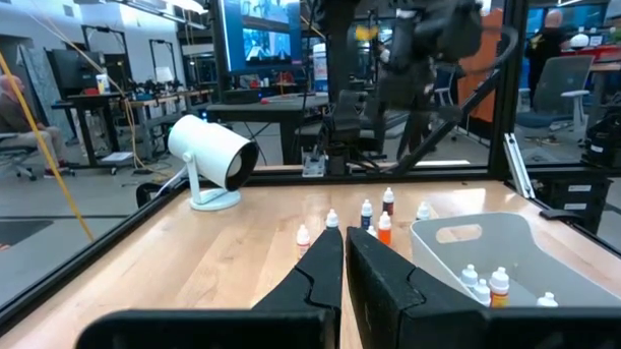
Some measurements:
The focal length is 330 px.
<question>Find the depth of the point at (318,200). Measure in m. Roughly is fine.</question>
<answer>It's roughly 0.66 m from the lens.</answer>
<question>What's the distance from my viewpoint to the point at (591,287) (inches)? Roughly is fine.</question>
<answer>Maybe 11 in.</answer>
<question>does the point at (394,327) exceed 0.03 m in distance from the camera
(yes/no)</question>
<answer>yes</answer>
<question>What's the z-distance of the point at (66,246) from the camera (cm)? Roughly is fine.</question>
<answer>The camera is 202 cm from the point at (66,246).</answer>
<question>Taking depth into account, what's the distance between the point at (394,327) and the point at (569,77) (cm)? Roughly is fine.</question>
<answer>~322 cm</answer>
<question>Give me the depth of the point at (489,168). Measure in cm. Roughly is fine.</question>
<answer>Depth: 71 cm.</answer>
